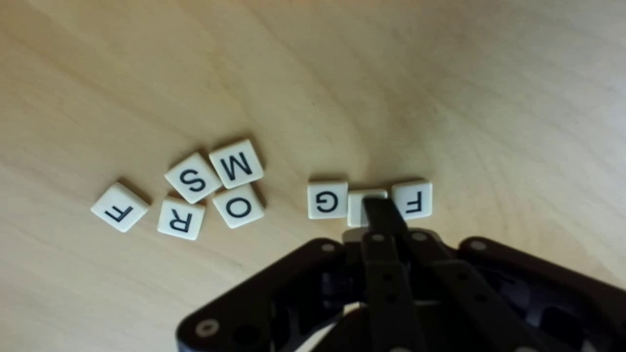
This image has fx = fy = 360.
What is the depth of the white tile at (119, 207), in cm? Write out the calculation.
Actual span ≈ 1.8 cm
Edges: (103, 195), (137, 221)
Span in the image = √((137 - 103)² + (221 - 195)²) = 43 px
Depth = focal length × actual span / span in the image = 360 × 1.8 / 43 = 15.1 cm
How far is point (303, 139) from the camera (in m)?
0.156
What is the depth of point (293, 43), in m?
0.139
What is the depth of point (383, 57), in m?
0.143
